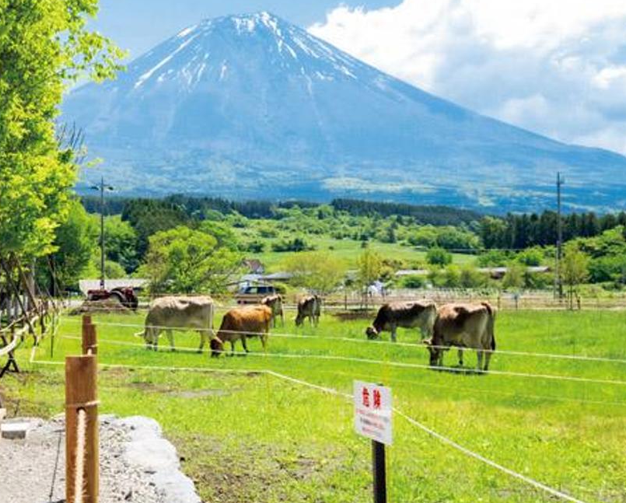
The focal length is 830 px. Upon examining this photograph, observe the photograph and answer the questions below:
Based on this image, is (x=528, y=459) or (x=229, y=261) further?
(x=229, y=261)

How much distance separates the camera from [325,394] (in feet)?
43.4

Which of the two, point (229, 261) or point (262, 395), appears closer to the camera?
point (262, 395)

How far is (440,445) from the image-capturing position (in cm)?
966

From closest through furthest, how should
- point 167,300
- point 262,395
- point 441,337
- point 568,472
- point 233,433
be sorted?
point 568,472
point 233,433
point 262,395
point 441,337
point 167,300

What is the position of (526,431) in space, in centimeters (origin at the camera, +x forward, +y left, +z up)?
(1052, -268, -227)

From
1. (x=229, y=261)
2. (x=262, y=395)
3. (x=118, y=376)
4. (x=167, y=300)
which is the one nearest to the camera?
(x=262, y=395)

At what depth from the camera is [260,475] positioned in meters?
8.38

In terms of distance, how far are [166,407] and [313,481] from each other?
4673 millimetres

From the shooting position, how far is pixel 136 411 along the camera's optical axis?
11.9m

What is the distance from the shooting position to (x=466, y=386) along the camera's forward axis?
573 inches

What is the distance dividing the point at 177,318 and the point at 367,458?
15003mm

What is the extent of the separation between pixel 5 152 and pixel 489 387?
9.24 metres

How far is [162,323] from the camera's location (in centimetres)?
2323

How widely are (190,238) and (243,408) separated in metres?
43.0

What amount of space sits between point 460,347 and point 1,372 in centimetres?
897

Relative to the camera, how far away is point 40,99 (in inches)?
555

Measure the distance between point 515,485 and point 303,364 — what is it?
973 centimetres

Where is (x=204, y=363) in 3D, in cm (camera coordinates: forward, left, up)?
(1847, 241, -250)

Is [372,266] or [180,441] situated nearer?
[180,441]

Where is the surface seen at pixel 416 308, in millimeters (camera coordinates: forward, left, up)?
(24390, -3027, -1662)

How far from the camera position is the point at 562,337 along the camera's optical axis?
2337 cm

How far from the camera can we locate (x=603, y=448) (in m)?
9.66
